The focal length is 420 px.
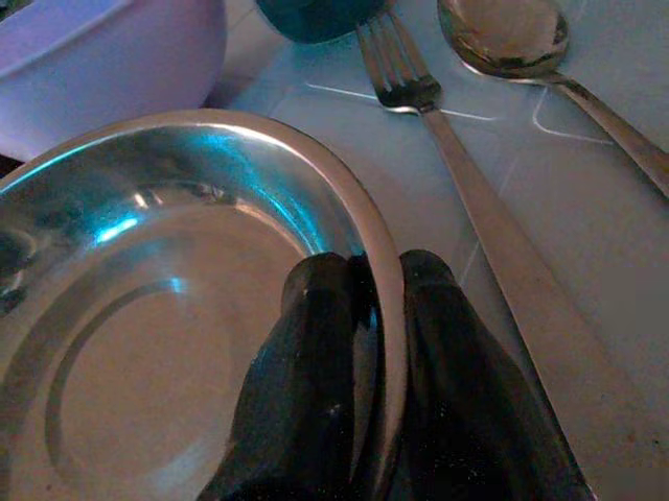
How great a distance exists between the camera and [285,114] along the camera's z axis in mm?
194

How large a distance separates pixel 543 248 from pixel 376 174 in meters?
0.060

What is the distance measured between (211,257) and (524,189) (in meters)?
0.100

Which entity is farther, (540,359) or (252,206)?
(252,206)

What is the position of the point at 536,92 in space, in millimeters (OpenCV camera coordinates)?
(69, -53, 145)

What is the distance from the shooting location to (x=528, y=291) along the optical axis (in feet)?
0.345

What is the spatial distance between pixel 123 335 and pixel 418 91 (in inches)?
5.30

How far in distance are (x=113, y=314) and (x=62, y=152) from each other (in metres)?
0.056

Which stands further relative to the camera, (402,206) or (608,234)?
(402,206)

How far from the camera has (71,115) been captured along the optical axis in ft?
0.482

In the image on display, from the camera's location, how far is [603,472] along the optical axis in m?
0.078

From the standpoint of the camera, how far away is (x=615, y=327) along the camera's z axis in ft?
0.312

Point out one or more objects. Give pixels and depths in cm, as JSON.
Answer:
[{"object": "steel plate", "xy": [188, 304], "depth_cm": 13.5}]

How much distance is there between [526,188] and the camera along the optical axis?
4.90 inches

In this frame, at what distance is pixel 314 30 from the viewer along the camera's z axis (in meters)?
0.196

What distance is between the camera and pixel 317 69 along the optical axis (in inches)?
8.11

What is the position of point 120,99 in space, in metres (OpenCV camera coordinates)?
(-0.078, -0.053, 0.154)

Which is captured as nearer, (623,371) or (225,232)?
(623,371)
